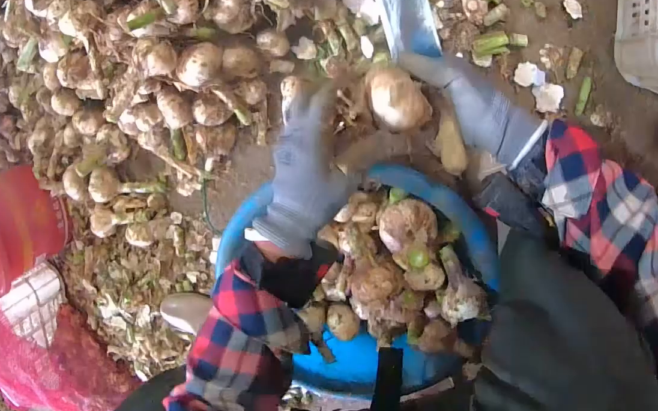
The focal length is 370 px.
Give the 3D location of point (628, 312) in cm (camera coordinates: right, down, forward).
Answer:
(20.6, 7.9, 18.5)

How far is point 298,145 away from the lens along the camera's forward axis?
28.4cm

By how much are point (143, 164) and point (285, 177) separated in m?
0.46

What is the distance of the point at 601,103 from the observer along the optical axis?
1.412 ft

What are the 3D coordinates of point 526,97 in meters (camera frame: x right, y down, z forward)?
(0.277, -0.147, 0.448)

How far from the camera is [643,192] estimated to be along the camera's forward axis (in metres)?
0.23

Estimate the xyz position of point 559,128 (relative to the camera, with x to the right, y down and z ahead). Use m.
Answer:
(0.186, -0.060, 0.251)

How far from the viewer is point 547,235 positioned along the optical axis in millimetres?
291

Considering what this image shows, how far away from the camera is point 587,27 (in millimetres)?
399

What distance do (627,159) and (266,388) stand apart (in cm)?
60.5

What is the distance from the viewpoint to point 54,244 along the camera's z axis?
644 mm

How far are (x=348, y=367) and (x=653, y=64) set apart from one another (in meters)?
0.62

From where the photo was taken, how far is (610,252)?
22.6cm

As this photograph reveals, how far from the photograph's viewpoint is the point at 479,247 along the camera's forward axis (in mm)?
407

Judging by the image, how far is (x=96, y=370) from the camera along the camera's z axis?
2.258ft

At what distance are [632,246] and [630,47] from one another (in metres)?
0.35

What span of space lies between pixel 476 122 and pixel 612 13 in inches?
15.53
